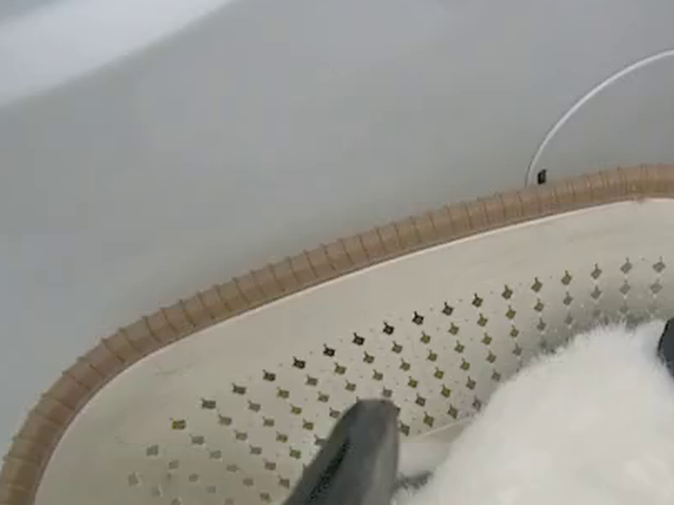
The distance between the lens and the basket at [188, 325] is 309 millimeters.
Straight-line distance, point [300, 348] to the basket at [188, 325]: 45 millimeters.
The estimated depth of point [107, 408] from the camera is 307 millimeters.
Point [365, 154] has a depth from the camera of 316 millimeters.
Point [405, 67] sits 288 millimeters from the camera.
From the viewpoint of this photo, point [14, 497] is 283 millimeters away.
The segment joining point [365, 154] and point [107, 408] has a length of 128 millimeters.
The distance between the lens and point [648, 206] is 290 millimeters.
